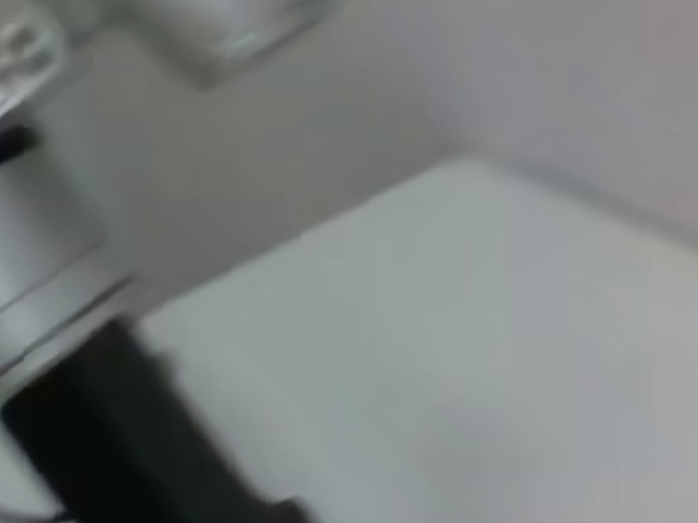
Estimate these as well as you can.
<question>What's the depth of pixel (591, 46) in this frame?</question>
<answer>0.689 metres</answer>
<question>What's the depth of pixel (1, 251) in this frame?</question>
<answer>0.298 metres</answer>
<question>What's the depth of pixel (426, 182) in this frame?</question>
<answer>0.825 metres</answer>
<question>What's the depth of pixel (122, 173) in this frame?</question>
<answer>1.165 metres</answer>
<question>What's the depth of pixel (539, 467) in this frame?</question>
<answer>0.566 metres</answer>
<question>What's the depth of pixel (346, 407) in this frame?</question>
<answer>0.640 metres</answer>
